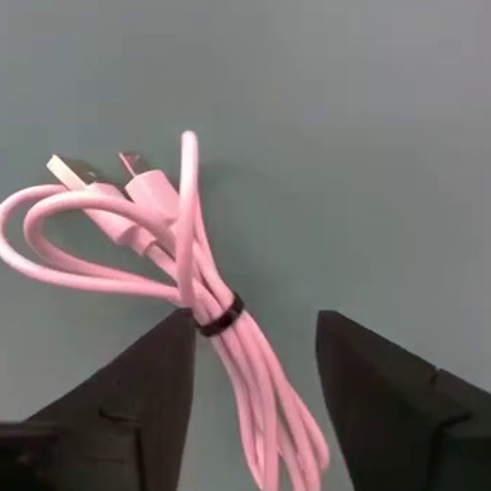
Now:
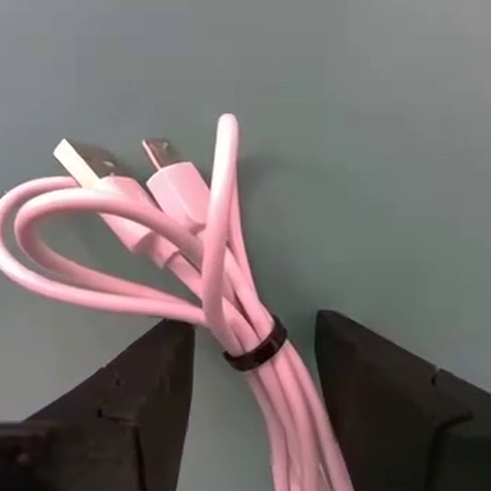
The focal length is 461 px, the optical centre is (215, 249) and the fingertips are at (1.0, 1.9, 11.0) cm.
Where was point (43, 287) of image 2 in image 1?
[43, 274]
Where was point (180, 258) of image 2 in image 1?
[156, 247]
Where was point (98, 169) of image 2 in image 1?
[84, 178]
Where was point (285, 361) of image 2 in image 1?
[247, 328]
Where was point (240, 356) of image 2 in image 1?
[207, 325]
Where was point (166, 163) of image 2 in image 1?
[140, 171]
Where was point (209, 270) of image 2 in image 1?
[181, 253]
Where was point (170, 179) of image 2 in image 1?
[145, 183]
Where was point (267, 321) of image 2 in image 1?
[228, 295]
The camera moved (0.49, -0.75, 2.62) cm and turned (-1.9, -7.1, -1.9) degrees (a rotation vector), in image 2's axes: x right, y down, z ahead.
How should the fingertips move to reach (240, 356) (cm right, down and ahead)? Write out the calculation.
Same point in image 1: (207, 325)
Lens distortion: small
Without the rotation = (207, 325) rotated by (1.9, 7.1, 1.9) degrees = (262, 310)
Disparity in y = 310 − 356 = -46 px
Pixels from centre = 310 − 249 = 61 px
Depth = (focal length × move down − pixels from centre × move ahead) / disparity = (461 × (-0.75) − 61 × 2.62) / (-46) = (-345.75 − 159.82) / (-46) = -505.57 / (-46) = 11.0 cm
Right of the camera = (x − centre x) × depth / focal length = (240 − 215) × 11.0 / 461 = 0.6 cm
Down from the camera = (y − centre y) × depth / focal length = (356 − 249) × 11.0 / 461 = 2.6 cm
From the fingertips = (right, down, depth) − fingertips = (0.6, 2.6, 11.0) − (1.0, 1.9, 11.0) = (-0.4, 0.7, 0.0) cm
Between the fingers? yes
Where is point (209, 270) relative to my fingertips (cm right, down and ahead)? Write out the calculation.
Same point in image 1: (181, 253)
Lens distortion: small
Without the rotation = (181, 253) rotated by (1.9, 7.1, 1.9) degrees = (238, 238)
Disparity in y = 238 − 270 = -32 px
Pixels from centre = 238 − 249 = -11 px
Depth = (focal length × move down − pixels from centre × move ahead) / disparity = (461 × (-0.75) − (-11) × 2.62) / (-32) = (-345.75 − (-28.82)) / (-32) = -316.93 / (-32) = 9.9 cm
Right of the camera = (x − centre x) × depth / focal length = (209 − 215) × 9.9 / 461 = -0.1 cm
Down from the camera = (y − centre y) × depth / focal length = (270 − 249) × 9.9 / 461 = 0.5 cm
From the fingertips = (right, down, depth) − fingertips = (-0.1, 0.5, 9.9) − (1.0, 1.9, 11.0) = (-1.1, -1.4, -1.1) cm
Between the fingers? maybe
